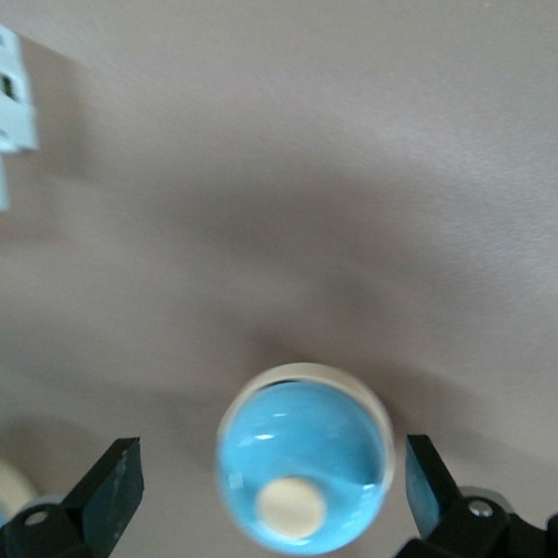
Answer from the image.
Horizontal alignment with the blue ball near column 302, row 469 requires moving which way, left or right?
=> Right
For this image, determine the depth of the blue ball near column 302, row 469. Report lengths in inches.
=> About 5.4 in
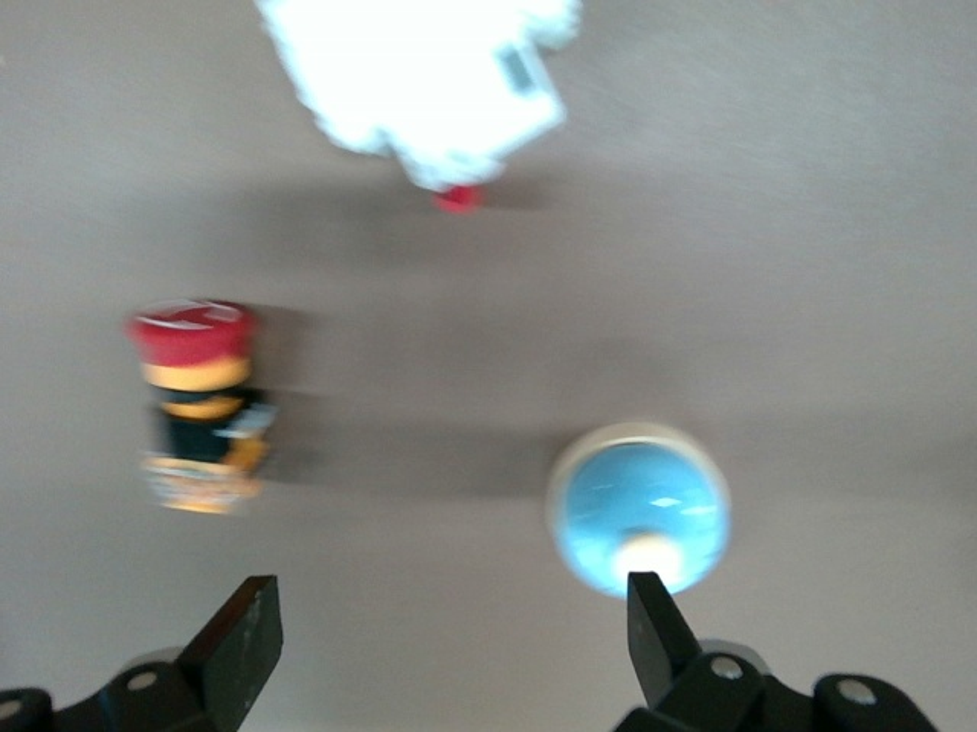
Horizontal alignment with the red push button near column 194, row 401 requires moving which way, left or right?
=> Left
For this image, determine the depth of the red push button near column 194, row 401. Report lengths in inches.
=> About 8.4 in
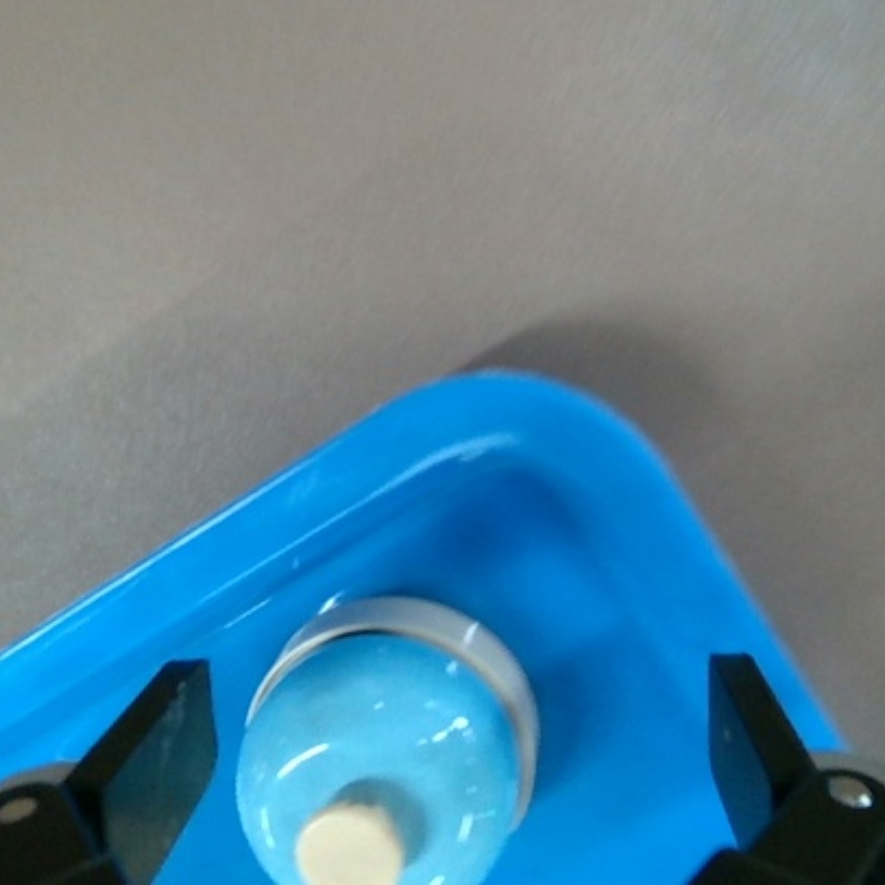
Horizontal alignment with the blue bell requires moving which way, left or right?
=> Left
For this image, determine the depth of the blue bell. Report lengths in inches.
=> About 6.3 in
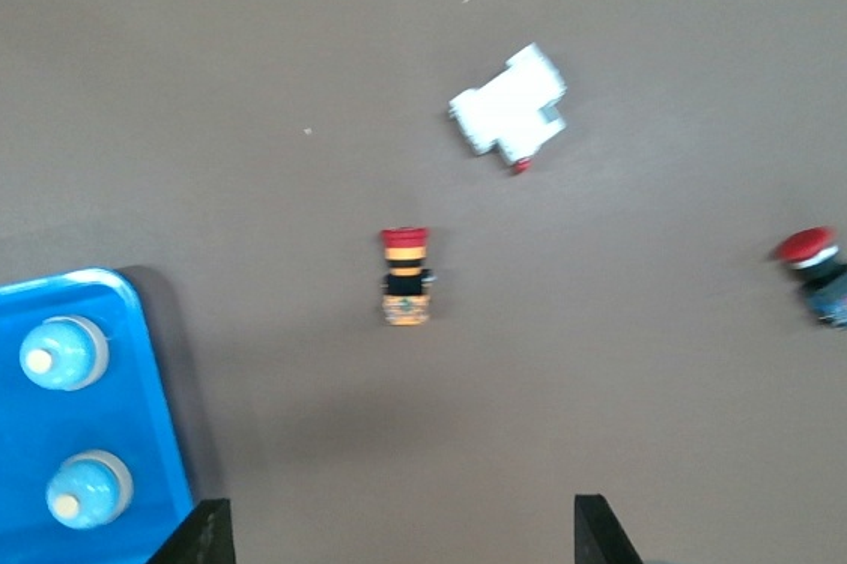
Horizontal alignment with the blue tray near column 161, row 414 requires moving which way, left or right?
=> Left
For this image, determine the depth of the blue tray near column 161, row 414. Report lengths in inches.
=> About 18.8 in
